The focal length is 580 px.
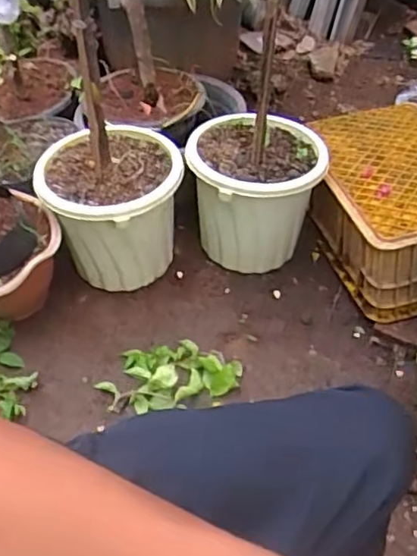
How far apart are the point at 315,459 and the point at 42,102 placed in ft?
3.92

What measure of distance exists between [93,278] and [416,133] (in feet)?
2.42

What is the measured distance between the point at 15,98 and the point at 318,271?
82.8 centimetres

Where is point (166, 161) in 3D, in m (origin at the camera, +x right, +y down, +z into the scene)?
(-0.080, -0.220, 1.081)

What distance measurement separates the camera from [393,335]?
3.492 ft

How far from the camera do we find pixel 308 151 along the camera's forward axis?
110.9 cm

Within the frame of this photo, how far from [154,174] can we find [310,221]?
1.283 feet

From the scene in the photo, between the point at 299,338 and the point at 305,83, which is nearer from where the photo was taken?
the point at 299,338

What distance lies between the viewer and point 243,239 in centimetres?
116.3

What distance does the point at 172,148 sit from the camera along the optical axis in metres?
1.10

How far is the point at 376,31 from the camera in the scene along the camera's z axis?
2.02 metres

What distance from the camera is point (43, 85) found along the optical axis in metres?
1.38

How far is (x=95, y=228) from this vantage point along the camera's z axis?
1.03 metres

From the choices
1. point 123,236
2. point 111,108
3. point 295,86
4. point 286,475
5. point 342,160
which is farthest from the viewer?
point 295,86

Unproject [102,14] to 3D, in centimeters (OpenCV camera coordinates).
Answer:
(-31.3, -77.8, 166.3)

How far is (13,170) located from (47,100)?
297mm

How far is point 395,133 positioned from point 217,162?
16.68 inches

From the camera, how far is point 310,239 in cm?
126.5

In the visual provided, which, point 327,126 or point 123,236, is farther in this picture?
point 327,126

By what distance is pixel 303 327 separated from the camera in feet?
3.63

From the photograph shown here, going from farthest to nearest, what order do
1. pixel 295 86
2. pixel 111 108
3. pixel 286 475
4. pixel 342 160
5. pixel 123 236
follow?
pixel 295 86 → pixel 111 108 → pixel 342 160 → pixel 123 236 → pixel 286 475

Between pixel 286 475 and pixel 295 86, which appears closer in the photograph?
pixel 286 475

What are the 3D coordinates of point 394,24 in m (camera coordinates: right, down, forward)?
(0.658, -0.894, 1.978)
